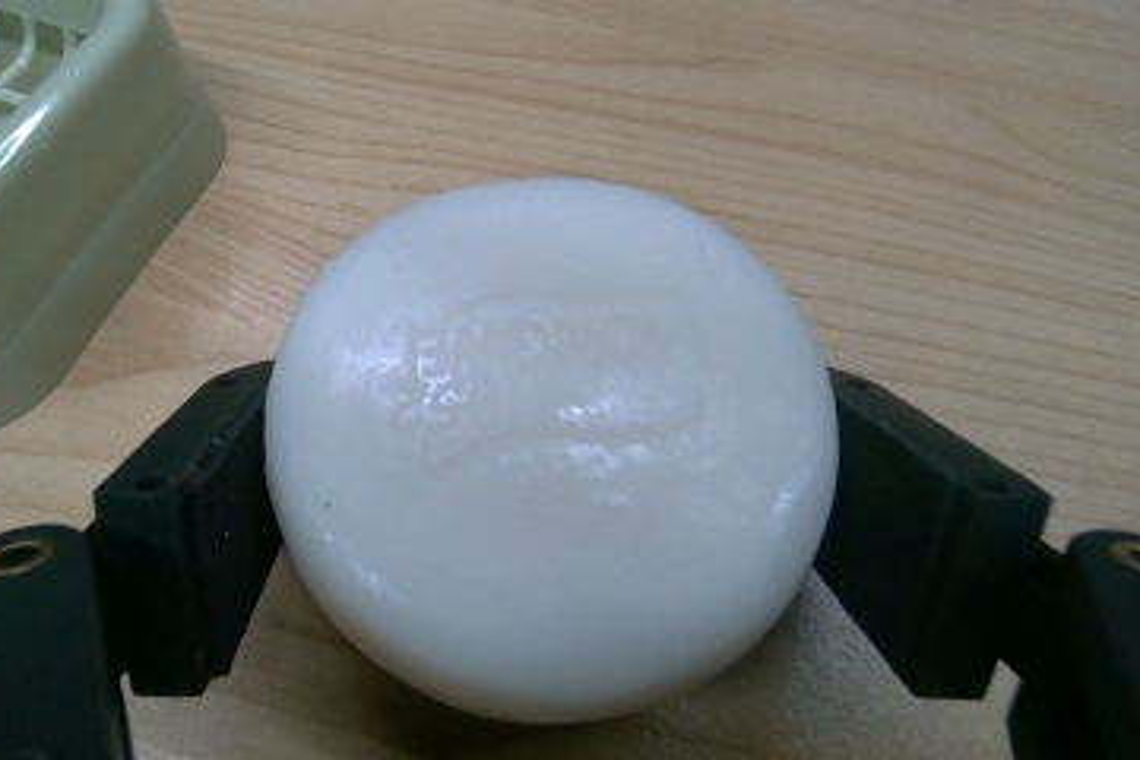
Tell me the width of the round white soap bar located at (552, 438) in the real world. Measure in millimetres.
58
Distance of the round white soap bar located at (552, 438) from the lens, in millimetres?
67
